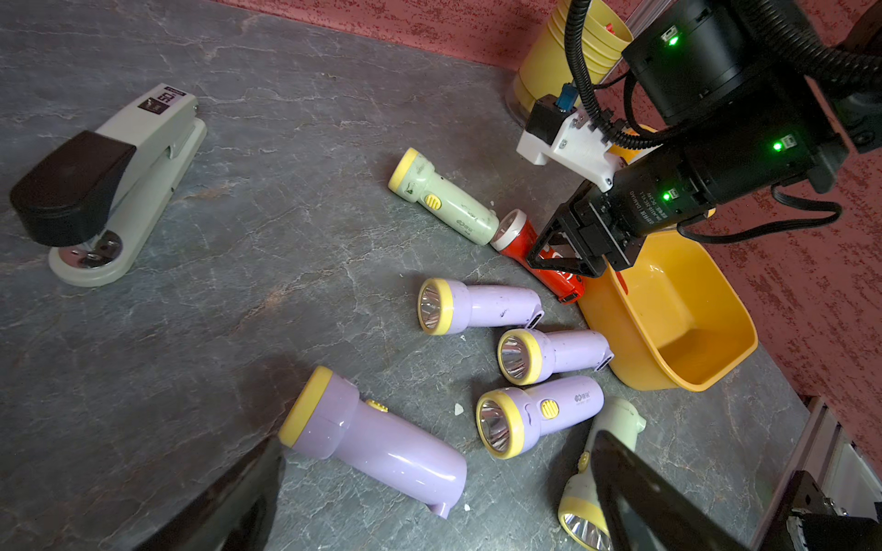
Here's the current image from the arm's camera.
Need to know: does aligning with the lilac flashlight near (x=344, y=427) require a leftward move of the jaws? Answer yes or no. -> Yes
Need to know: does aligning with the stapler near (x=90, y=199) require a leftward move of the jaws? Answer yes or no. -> Yes
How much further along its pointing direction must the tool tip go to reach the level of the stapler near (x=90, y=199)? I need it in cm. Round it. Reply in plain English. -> Along the gripper's pointing direction, the stapler near (x=90, y=199) lies ahead of the fingertips by 10 cm.
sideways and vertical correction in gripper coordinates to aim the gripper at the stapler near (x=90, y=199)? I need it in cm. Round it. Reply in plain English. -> Aligning the claw with the stapler near (x=90, y=199) in the tool frame takes 19 cm left and 5 cm up.
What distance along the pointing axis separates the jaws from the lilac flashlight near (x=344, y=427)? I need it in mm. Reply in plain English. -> To be level with the lilac flashlight near (x=344, y=427), the gripper must still advance 62 mm.
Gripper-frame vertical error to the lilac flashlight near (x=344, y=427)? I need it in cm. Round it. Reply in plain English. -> The gripper's vertical error to the lilac flashlight near (x=344, y=427), expressed in its own frame, is 7 cm down.
